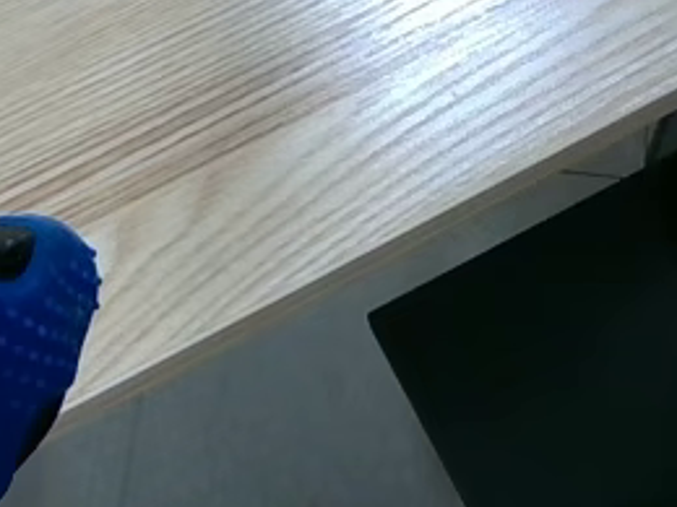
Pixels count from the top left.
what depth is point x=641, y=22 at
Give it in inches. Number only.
9.6
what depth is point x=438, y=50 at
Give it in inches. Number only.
9.7
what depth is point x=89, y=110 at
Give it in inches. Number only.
9.8
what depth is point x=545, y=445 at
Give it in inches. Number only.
17.5
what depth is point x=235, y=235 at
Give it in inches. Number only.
9.4
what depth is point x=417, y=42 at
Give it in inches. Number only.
9.7
